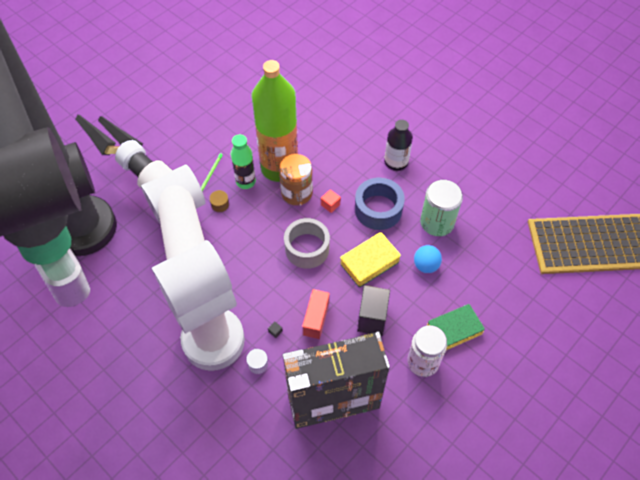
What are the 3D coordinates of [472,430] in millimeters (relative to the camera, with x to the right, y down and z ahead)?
(278, 348, 1253)

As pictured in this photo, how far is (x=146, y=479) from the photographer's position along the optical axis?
1.208 m

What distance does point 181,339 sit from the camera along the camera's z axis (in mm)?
1310

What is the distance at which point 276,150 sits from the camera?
1447 mm

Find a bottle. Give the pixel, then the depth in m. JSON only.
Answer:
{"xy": [242, 163], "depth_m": 1.454}

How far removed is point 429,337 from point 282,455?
0.338 metres

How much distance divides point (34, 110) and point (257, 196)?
1.734 ft

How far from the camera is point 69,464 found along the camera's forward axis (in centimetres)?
122.1

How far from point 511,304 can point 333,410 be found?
436 mm

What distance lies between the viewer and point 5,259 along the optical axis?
143.9 cm

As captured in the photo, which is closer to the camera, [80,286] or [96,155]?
[80,286]

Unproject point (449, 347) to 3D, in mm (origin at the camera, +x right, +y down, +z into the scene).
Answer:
(250, 208, 1327)

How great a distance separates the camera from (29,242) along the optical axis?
0.830 m

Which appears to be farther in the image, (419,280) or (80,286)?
(419,280)

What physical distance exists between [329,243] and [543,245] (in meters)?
0.448

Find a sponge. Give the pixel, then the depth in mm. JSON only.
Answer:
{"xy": [458, 325], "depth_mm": 1334}

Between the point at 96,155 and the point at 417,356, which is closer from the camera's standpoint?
the point at 417,356

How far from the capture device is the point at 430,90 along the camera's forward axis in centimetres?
168.7

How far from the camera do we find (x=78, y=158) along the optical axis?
1278 mm
